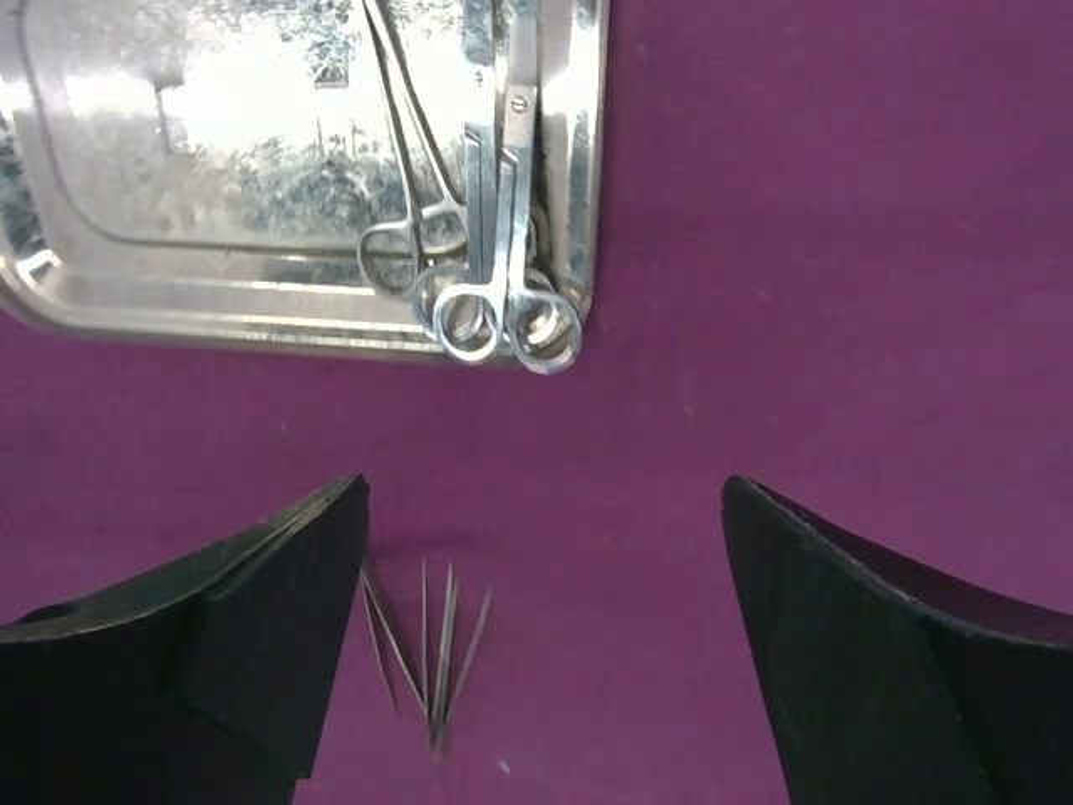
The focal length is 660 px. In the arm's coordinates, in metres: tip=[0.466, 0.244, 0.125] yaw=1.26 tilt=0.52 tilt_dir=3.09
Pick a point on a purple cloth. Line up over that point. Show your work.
Purple cloth: pixel (832, 319)
Where the gripper would land: (588, 354)
Error right in the picture ≈ 0.087 m
Error up in the picture ≈ 0.017 m
Picture right, in the arm's axes = (cos(yaw), sin(yaw)) = (cos(1.26), sin(1.26)) = (0.306, 0.952)
Picture up, in the arm's axes = (-sin(yaw), cos(yaw)) = (-0.952, 0.306)
Move = error right × picture right + error up × picture up = 0.087 × (0.306, 0.952) + 0.017 × (-0.952, 0.306) = (0.010, 0.088) m
New position = tip + move = (0.466, 0.244) + (0.010, 0.088) = (0.476, 0.332) m
Length of the move = √(0.010² + 0.088²) = 0.089 m
Lined up already (within 0.02 m)? 0.089 ≥ 0.02, so no
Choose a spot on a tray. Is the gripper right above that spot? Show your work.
Tray: pixel (198, 166)
Where the gripper would land: (588, 354)
Error right in the picture ≈ -0.144 m
Error up in the picture ≈ 0.067 m
Picture right, in the arm's axes = (cos(yaw), sin(yaw)) = (cos(1.26), sin(1.26)) = (0.306, 0.952)
Picture up, in the arm's axes = (-sin(yaw), cos(yaw)) = (-0.952, 0.306)
Move = error right × picture right + error up × picture up = -0.144 × (0.306, 0.952) + 0.067 × (-0.952, 0.306) = (-0.108, -0.117) m
New position = tip + move = (0.466, 0.244) + (-0.108, -0.117) = (0.358, 0.127) m
Length of the move = √((-0.108)² + (-0.117)²) = 0.159 m
Lined up (within 0.02 m)? 0.159 ≥ 0.02, so no
